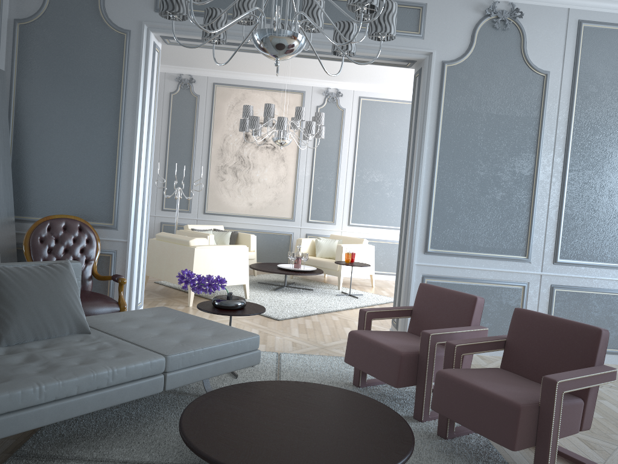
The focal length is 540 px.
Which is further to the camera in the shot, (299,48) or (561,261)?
(561,261)

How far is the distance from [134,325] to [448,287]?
2.36m

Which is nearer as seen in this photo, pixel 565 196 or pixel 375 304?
pixel 565 196

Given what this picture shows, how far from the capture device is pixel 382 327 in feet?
15.5

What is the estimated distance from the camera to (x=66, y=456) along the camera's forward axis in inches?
81.6

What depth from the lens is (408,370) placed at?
2.69 meters

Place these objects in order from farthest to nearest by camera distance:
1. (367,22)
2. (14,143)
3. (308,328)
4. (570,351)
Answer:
(308,328) > (14,143) > (570,351) > (367,22)

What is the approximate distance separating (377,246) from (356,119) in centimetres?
184

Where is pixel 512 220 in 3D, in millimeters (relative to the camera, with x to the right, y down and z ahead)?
(1541, -14, 4061)

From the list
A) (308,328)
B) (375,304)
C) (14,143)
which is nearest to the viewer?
(14,143)

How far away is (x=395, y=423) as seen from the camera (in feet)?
6.84

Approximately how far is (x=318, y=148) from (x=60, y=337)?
5.57 m

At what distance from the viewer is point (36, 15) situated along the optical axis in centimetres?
381

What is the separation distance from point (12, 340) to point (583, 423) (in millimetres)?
2446

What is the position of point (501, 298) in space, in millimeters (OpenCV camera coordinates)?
(1472, 576, 4084)

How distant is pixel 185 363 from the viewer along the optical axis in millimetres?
2358

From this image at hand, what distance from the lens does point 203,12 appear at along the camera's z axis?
12.7 ft

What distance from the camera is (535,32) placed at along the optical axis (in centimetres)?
400

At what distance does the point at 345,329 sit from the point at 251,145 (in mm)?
3767

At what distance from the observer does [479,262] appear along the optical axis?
4.06 metres

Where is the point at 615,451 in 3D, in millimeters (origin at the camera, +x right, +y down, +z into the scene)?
(1470, 1096, 2564)

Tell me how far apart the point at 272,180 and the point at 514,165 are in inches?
162

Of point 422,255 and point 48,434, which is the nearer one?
point 48,434
